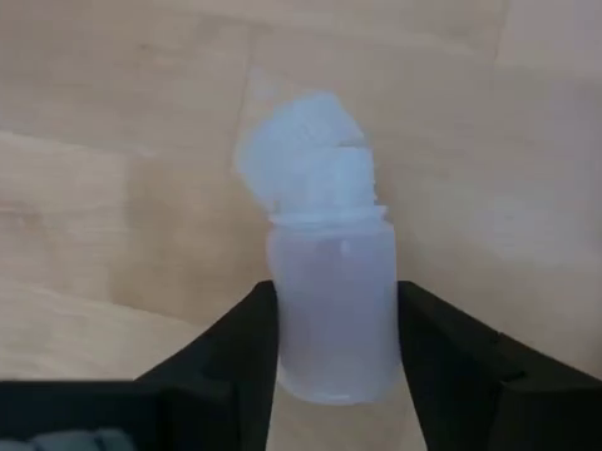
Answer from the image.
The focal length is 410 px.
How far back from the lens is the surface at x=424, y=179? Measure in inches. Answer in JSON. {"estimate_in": 4.6}
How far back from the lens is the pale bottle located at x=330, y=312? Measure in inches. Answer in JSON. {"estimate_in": 3.9}
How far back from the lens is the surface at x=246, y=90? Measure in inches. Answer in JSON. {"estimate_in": 4.6}
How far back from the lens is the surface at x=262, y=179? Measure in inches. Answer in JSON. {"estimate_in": 4.6}
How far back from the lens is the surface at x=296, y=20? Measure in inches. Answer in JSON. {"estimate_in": 4.6}
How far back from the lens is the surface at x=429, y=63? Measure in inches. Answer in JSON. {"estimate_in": 4.5}
